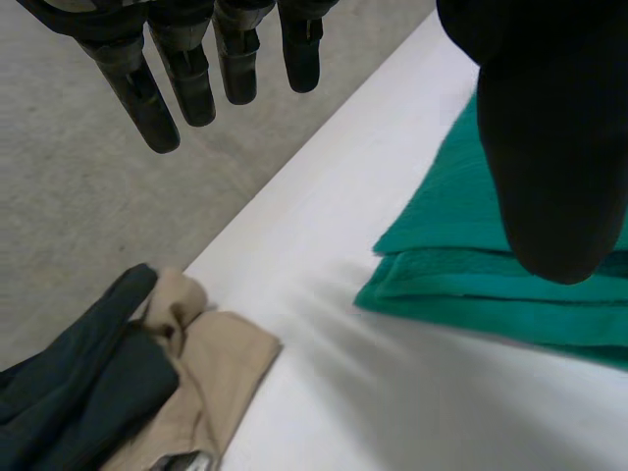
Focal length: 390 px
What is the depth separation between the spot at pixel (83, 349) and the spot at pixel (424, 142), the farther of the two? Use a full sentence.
Seen from the camera, the spot at pixel (424, 142) lies further off than the spot at pixel (83, 349) by about 8.8 cm.
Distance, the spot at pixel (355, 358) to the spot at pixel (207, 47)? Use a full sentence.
The Euclidean distance from the spot at pixel (355, 358) to the spot at pixel (207, 47) measures 57.1 cm.
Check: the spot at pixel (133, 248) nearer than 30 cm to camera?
No
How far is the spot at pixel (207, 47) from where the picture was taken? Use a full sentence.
The camera is separated from the spot at pixel (207, 47) by 62.4 cm.
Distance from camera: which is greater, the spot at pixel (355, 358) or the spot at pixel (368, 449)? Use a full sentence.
From the camera's viewpoint, the farther of the spot at pixel (355, 358) and the spot at pixel (368, 449) is the spot at pixel (355, 358).
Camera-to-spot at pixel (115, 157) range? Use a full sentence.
From the lens, the spot at pixel (115, 157) is about 59.0 cm away.
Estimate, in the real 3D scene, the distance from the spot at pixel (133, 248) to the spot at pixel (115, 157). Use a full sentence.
The spot at pixel (133, 248) and the spot at pixel (115, 157) sit about 14.6 cm from each other.
